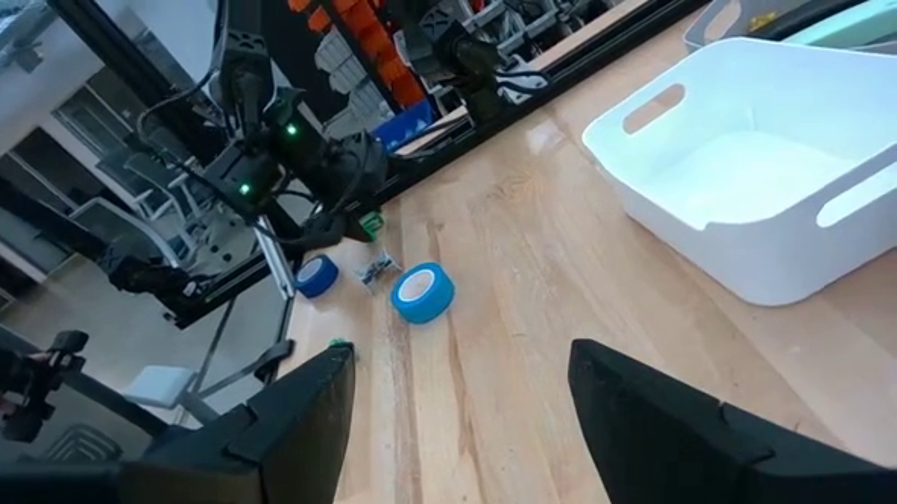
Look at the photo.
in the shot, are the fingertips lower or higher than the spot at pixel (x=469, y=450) In the shot, the fingertips appear higher than the spot at pixel (x=469, y=450).
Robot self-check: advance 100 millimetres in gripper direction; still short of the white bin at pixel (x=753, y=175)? yes
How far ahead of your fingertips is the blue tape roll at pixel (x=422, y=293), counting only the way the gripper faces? Approximately 34.5 centimetres.
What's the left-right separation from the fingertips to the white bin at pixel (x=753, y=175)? It's 25.1 centimetres to the right.
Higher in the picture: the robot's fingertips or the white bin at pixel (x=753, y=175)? The white bin at pixel (x=753, y=175) is higher in the picture.
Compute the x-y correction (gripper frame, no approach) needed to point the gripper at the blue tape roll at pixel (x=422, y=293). It's 0.2 centimetres to the left and 12.7 centimetres down.
